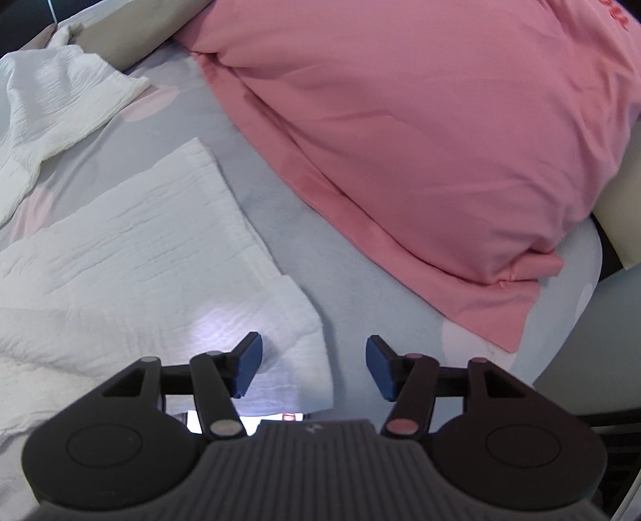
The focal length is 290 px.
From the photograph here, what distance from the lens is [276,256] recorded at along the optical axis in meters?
0.198

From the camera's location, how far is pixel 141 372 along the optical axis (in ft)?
0.248

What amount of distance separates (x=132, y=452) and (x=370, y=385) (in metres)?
0.149

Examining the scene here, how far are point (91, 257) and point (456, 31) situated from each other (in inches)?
11.77

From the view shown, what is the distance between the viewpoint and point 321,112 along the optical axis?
18.7 centimetres

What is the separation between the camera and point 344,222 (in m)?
0.208

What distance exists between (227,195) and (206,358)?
0.154 metres

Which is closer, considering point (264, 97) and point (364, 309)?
point (364, 309)

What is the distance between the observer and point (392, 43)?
0.466 ft

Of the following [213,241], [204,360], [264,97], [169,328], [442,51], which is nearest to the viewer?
[204,360]

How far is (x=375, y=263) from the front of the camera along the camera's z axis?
201 mm

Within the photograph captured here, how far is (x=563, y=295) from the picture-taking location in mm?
201

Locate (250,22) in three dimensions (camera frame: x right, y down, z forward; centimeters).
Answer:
(-6.6, -24.0, 21.6)

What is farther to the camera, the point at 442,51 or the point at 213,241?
the point at 213,241

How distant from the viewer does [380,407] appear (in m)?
0.163

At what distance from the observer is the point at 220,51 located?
256 mm

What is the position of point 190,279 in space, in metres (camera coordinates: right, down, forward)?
(-0.085, 0.010, 0.185)

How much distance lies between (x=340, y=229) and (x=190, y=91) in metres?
0.242

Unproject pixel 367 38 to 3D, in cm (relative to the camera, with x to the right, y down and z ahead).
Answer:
(3.2, -14.7, 15.0)

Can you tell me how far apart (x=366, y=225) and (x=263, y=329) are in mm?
100

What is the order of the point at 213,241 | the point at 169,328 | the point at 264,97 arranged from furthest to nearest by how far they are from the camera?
the point at 264,97 > the point at 213,241 > the point at 169,328

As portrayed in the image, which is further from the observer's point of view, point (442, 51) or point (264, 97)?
point (264, 97)

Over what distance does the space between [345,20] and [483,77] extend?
107 mm
